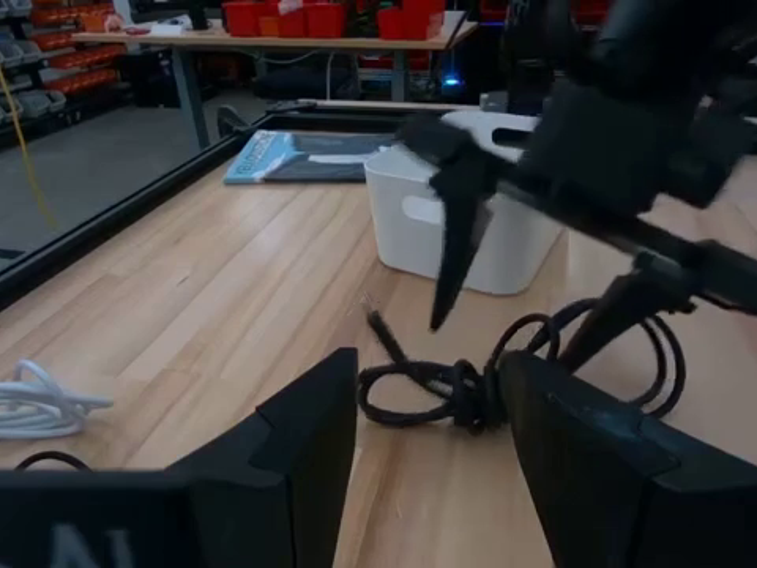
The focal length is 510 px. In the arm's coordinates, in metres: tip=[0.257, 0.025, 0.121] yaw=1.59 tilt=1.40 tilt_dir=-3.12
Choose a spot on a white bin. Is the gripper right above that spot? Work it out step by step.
White bin: pixel (522, 234)
Going straight down, the gripper lands: below the image
Gap right in the image ≈ 0.078 m
Gap up in the image ≈ 0.244 m
Image right, in the arm's axes = (cos(yaw), sin(yaw)) = (cos(1.59), sin(1.59)) = (-0.019, 1.000)
Image up, in the arm's axes = (-sin(yaw), cos(yaw)) = (-1.000, -0.019)
Move = gap right × image right + gap up × image up = 0.078 × (-0.019, 1.000) + 0.244 × (-1.000, -0.019) = (-0.245, 0.073) m
Goal = tip + move = (0.257, 0.025) + (-0.245, 0.073) = (0.012, 0.098) m
Length of the move = √((-0.245)² + 0.073²) = 0.256 m
Lined up (within 0.02 m)? 0.256 ≥ 0.02, so no
